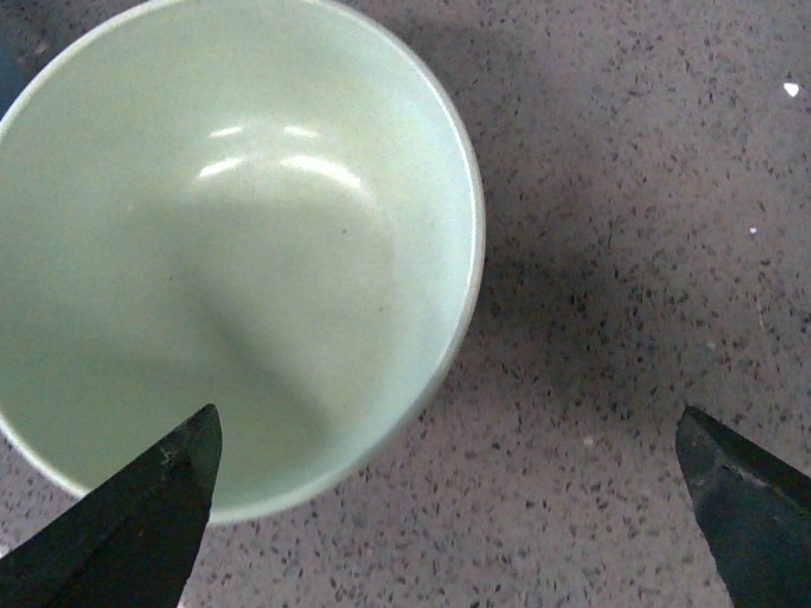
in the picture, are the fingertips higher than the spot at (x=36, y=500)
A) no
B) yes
B
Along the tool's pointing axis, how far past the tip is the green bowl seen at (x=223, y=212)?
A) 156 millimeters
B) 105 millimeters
B
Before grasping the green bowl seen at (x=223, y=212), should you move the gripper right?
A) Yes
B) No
B
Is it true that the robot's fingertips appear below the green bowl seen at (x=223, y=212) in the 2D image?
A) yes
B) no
A
